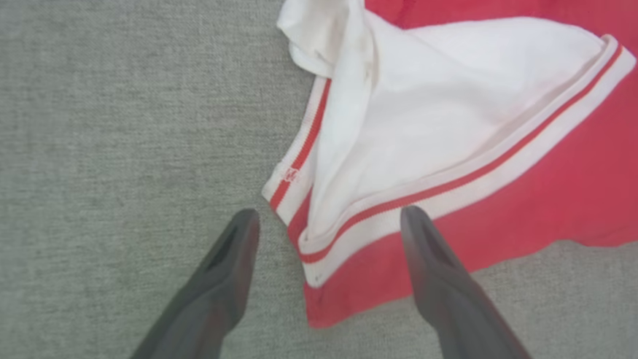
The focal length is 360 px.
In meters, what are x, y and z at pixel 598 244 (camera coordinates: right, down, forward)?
(0.141, 0.033, 0.166)

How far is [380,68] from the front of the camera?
0.416 ft

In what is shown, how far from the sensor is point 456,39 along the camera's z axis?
13.5 centimetres

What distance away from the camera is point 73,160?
0.133m

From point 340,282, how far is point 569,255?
0.117 m

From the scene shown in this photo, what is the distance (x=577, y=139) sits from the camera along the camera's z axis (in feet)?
0.520

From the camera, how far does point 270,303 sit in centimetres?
13.8

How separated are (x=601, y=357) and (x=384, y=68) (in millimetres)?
184

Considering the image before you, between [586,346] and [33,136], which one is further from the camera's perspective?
[586,346]

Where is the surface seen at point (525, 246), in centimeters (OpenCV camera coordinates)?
(9.6, 3.1, 15.8)

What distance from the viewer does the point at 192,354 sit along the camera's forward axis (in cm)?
6.6

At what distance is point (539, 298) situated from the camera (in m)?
0.160

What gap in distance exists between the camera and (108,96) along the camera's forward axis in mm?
138

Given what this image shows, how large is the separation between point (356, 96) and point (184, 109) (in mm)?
66

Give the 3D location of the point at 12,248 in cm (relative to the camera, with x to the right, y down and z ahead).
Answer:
(-10.5, 2.4, 12.6)

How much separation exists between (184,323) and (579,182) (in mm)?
176

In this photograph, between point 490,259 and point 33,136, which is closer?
point 33,136

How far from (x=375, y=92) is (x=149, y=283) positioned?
0.106 meters

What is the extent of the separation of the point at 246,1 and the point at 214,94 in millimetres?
42

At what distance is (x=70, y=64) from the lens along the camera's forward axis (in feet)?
0.453

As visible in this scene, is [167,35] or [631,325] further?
[631,325]
